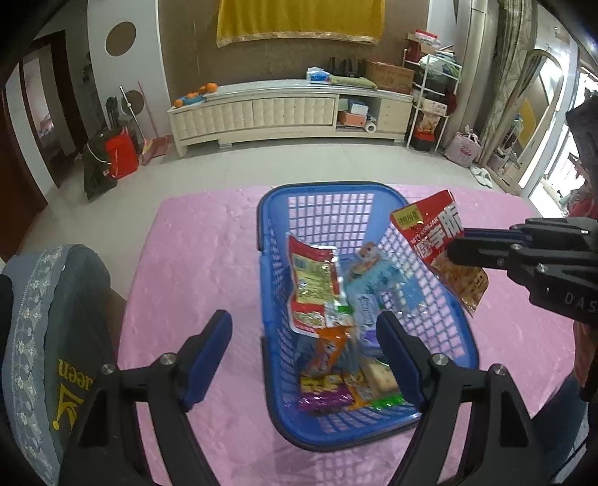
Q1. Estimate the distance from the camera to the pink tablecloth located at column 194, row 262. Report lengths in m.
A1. 0.346 m

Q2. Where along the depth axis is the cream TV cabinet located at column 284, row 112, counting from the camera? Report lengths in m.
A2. 1.303 m

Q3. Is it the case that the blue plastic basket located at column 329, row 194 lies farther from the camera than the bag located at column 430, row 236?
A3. yes

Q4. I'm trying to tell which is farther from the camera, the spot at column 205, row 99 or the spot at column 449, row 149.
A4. the spot at column 449, row 149

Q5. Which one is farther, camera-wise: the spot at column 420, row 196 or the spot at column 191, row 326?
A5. the spot at column 420, row 196

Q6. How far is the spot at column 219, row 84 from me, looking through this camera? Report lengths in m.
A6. 1.323 m

